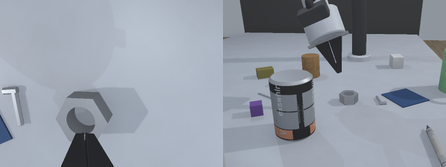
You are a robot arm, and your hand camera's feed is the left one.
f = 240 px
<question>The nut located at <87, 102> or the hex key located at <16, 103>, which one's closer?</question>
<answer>nut</answer>
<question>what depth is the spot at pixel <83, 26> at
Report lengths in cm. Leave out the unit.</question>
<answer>19.6</answer>
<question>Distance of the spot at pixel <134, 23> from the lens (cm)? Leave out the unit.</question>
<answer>18.8</answer>
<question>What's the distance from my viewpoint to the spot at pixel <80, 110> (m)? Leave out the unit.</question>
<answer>0.214</answer>
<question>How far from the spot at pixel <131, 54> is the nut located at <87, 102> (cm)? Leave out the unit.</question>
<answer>5.1</answer>
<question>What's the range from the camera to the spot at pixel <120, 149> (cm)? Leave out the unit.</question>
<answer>21.5</answer>
